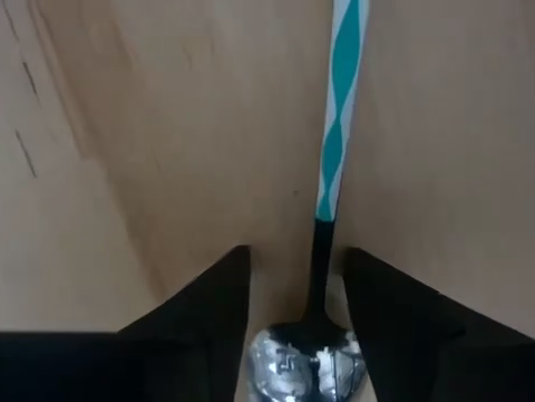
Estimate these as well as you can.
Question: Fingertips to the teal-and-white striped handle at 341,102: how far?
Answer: 49 mm.

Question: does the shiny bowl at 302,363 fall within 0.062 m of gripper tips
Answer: Yep.

